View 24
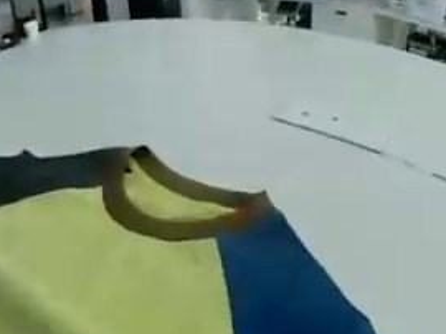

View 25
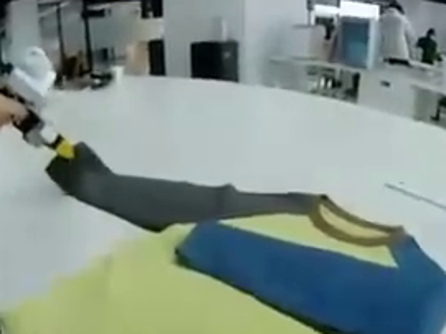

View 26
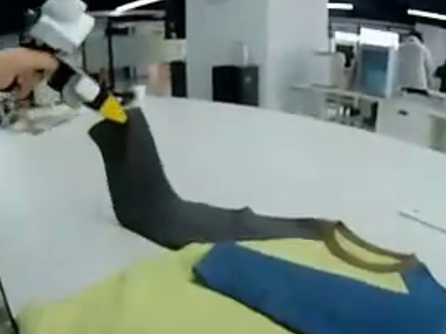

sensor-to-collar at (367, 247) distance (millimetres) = 443
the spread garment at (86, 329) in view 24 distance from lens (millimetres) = 153
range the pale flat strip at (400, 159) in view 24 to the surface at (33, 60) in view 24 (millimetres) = 941
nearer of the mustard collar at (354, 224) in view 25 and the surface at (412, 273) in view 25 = surface at (412, 273) in view 25
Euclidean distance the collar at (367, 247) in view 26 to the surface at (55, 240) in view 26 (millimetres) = 453
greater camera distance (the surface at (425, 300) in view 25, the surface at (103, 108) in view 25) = surface at (103, 108) in view 25
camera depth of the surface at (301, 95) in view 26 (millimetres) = 3294
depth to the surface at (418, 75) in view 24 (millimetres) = 589
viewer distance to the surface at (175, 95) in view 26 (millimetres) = 3940
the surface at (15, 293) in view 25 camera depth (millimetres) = 331
